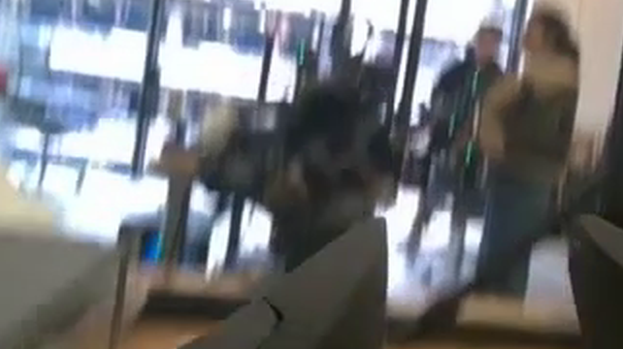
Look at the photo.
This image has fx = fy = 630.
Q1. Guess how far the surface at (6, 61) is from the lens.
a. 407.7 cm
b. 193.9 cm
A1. a

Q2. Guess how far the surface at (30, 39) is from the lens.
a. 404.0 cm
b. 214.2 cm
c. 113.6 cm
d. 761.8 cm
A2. a

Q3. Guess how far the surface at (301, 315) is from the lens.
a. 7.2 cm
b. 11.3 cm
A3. a

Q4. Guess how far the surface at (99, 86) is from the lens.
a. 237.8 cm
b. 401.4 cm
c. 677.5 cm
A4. b

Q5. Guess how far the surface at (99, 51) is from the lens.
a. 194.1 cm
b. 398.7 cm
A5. b

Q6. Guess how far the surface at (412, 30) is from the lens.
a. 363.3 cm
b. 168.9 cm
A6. a

